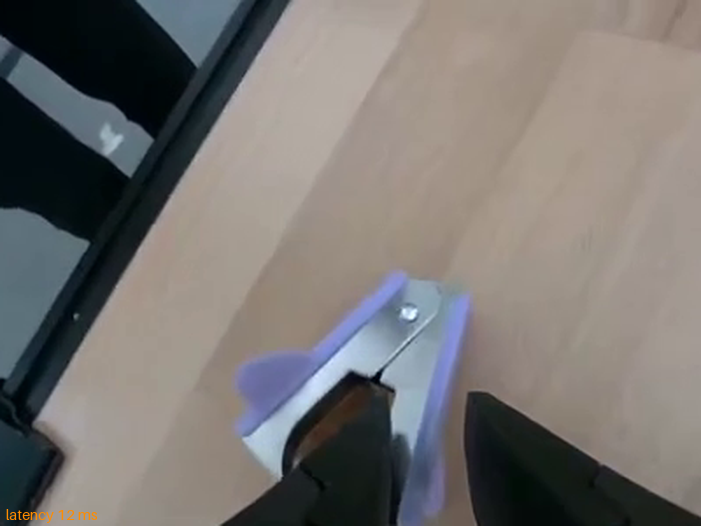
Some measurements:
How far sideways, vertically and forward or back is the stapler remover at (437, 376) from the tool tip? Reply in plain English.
0.4 centimetres to the right, 0.2 centimetres up and 1.4 centimetres forward to reach the stapler remover at (437, 376).

